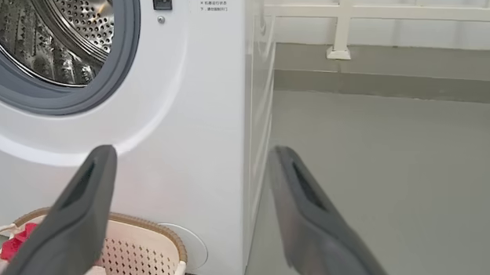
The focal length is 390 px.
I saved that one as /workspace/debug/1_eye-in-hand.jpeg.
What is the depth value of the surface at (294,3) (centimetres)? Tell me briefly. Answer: Somewhere near 133.3 centimeters.
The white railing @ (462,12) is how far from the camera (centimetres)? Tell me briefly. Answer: Somewhere near 125.4 centimeters.
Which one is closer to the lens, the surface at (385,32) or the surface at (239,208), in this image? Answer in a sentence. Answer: The surface at (239,208) is the nearer one.
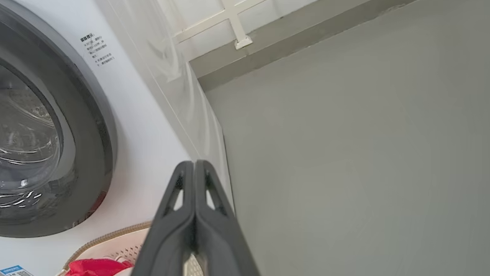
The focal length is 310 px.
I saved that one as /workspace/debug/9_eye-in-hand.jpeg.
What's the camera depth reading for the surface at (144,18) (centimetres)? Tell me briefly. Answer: 57.9 centimeters or so.
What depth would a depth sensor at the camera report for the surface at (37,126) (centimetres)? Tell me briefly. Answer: 49.5 centimeters, roughly.
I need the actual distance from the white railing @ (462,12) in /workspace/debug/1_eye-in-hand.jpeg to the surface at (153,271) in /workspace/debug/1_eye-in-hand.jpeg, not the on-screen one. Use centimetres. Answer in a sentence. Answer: I'd say 118.4 centimeters.
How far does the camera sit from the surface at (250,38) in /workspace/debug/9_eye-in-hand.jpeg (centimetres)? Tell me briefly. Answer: Roughly 136.8 centimeters.
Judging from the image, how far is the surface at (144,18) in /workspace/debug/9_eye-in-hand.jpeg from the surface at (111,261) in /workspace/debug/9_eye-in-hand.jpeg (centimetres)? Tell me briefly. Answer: Around 47.2 centimeters, point to point.
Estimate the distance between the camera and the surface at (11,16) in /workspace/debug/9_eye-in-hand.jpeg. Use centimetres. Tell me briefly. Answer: Estimated at 33.1 centimeters.
